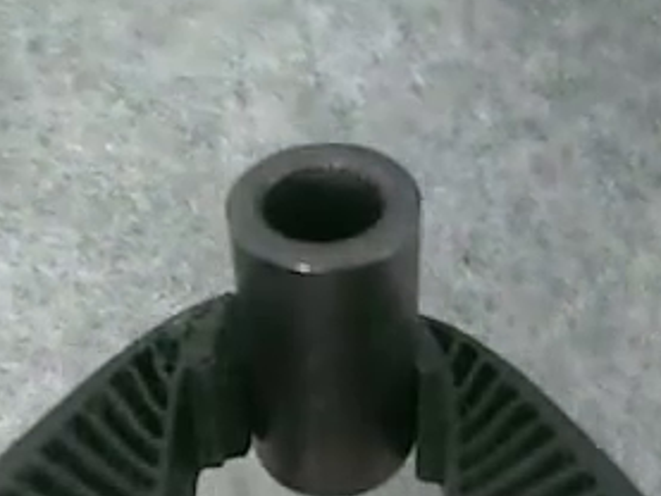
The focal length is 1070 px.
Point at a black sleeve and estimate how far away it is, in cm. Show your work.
Position in the image: (323, 308)
Endpoints: (242, 320), (418, 320)
Apparent size = 418 - 242 = 176 px
Physical size ≈ 2.0 cm
Depth = focal length * physical size / apparent size = 1070 * 2.0 / 176 = 12.2 cm
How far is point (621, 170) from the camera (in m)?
0.287
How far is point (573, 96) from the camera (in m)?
0.287
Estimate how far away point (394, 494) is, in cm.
27.6
